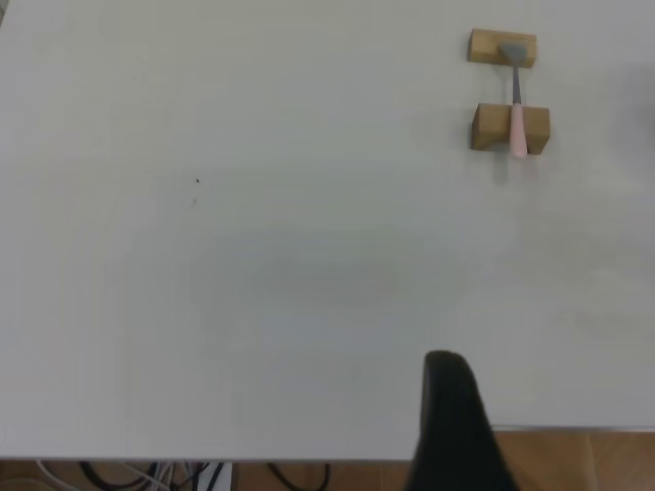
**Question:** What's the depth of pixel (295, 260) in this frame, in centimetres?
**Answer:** 49.8 cm

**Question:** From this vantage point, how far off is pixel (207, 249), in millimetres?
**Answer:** 501 mm

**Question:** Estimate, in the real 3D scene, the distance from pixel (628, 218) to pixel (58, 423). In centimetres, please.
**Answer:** 46.6 cm

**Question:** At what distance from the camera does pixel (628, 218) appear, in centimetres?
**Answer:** 51.7 cm

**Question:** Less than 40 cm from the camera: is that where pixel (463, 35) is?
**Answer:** no

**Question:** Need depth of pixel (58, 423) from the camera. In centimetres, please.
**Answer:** 44.8 cm

